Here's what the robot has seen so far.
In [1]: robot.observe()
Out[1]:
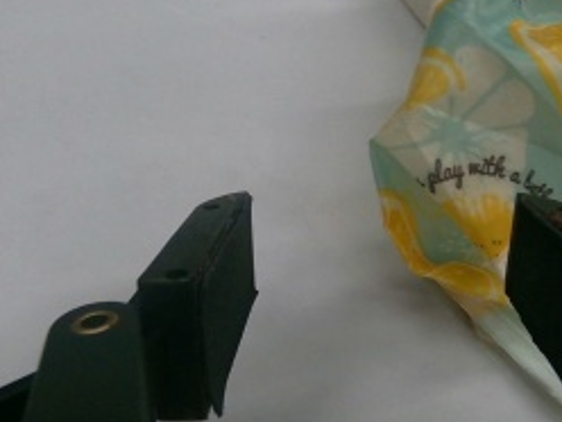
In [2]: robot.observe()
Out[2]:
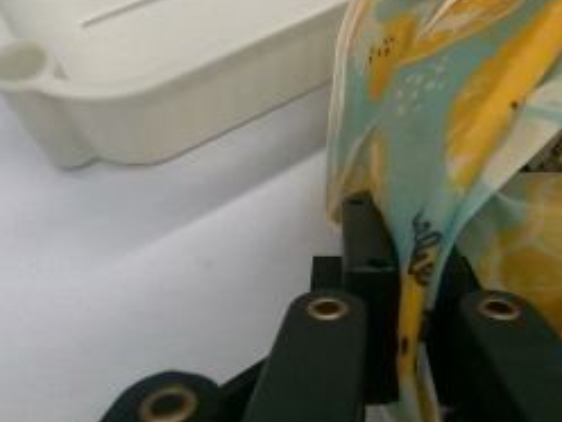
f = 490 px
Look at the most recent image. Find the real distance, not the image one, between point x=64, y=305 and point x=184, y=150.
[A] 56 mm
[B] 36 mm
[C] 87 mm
A
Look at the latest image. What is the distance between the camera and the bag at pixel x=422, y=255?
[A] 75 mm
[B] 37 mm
A
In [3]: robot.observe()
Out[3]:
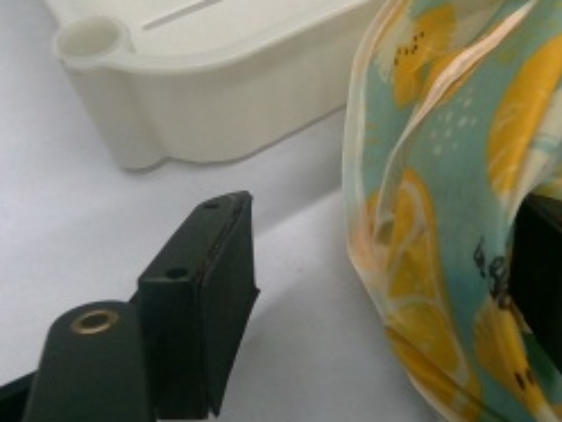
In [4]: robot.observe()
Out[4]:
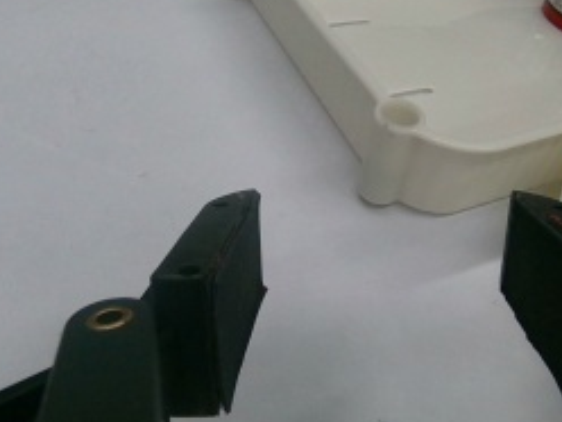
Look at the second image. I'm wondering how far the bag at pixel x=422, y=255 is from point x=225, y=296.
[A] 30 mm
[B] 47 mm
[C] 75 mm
C
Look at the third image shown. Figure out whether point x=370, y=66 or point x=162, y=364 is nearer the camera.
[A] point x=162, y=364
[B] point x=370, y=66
A
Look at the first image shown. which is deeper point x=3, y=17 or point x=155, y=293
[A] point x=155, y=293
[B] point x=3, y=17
B
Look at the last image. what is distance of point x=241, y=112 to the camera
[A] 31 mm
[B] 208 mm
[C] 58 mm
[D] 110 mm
B
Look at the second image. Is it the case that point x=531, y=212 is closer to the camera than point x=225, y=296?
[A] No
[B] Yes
B
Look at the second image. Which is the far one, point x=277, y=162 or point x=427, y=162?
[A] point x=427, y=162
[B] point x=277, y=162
B
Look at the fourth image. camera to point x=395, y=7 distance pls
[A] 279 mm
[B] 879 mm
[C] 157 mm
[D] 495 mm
A
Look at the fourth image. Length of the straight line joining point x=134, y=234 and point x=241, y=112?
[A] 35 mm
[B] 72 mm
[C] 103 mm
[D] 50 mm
B
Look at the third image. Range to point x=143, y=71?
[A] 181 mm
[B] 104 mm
B
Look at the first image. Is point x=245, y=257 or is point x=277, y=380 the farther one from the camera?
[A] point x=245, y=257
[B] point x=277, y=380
B
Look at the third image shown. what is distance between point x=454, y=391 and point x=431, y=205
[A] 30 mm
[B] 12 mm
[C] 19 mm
A
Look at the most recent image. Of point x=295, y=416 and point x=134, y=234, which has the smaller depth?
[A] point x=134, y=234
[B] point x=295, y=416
B
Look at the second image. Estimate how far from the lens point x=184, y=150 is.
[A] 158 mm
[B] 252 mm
A
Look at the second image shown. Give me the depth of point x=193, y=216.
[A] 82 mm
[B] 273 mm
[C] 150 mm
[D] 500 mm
C
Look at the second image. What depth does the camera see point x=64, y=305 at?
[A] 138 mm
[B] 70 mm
A
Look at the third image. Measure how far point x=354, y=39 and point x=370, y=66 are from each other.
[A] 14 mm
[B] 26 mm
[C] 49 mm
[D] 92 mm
A
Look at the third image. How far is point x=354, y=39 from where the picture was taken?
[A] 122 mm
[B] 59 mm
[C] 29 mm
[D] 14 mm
A
